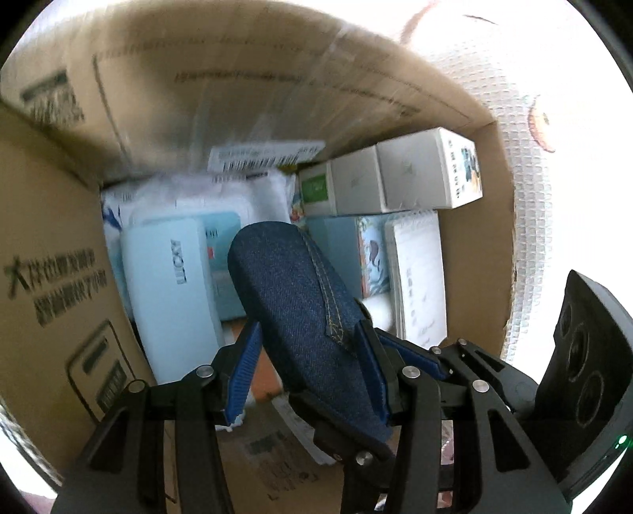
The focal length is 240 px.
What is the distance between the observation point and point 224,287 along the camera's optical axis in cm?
18.1

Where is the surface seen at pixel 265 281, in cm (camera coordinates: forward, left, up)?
(13.2, 2.5, -1.0)

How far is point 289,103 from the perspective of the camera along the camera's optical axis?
0.332 feet

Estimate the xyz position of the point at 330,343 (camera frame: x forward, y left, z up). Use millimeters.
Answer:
(122, -10, -42)

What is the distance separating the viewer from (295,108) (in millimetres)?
107

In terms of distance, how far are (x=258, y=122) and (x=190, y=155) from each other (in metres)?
0.05

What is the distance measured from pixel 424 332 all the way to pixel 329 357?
13.7 centimetres

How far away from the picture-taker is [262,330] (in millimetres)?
126

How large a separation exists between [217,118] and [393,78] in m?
0.09

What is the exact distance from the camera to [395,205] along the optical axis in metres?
0.15

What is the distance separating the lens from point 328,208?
19.3 cm

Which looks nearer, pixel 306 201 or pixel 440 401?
pixel 440 401

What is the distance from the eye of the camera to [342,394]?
10.9 cm

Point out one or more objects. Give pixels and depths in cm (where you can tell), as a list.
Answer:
- cardboard box (490,237): 17.7 cm
- pale blue box (166,284)
- denim case (292,284): 13.6 cm

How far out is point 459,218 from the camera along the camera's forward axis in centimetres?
19.5

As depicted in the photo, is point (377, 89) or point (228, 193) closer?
point (377, 89)

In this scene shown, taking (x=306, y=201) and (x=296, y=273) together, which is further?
(x=306, y=201)

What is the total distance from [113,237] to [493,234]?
314 mm
